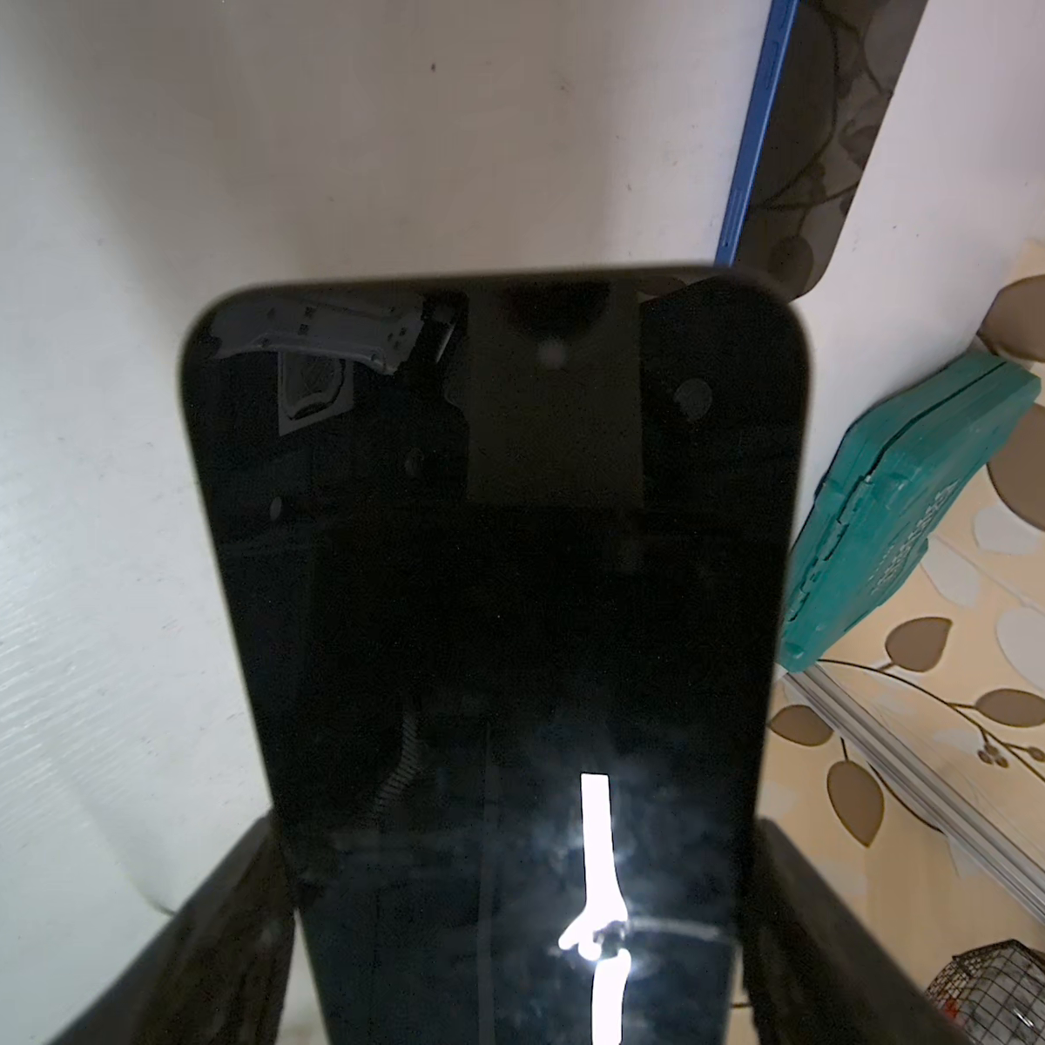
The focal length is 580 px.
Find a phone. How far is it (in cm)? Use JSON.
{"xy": [499, 462], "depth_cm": 7.2}
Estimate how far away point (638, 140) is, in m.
0.170
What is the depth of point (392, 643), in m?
0.079
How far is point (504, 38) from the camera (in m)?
0.132
